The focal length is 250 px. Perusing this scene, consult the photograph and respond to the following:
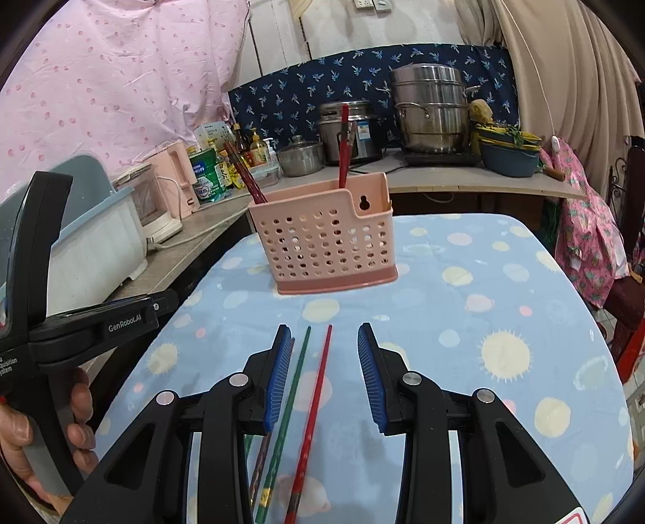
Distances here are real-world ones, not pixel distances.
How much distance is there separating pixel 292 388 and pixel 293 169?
83.4 cm

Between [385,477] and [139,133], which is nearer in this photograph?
[385,477]

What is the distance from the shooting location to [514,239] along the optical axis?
1.207ft

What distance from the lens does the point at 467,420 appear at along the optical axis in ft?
0.20

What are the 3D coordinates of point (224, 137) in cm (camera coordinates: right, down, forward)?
(-51.5, -68.8, 108.2)

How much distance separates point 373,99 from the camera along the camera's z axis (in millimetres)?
942

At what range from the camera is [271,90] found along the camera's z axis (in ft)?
3.28

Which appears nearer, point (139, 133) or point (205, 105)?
point (139, 133)

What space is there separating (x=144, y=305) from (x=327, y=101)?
1212mm

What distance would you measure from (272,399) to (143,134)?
3.218ft

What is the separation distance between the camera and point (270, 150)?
109.7 cm

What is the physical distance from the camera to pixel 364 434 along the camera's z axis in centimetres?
18.7

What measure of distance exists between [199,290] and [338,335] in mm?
305

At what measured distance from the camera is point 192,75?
2.457ft

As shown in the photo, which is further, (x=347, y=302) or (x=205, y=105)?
(x=205, y=105)

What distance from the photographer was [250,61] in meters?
0.98

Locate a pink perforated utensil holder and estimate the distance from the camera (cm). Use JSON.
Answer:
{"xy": [326, 246], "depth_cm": 33.2}

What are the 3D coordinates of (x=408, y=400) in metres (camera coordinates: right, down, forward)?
(0.027, 0.042, 0.070)
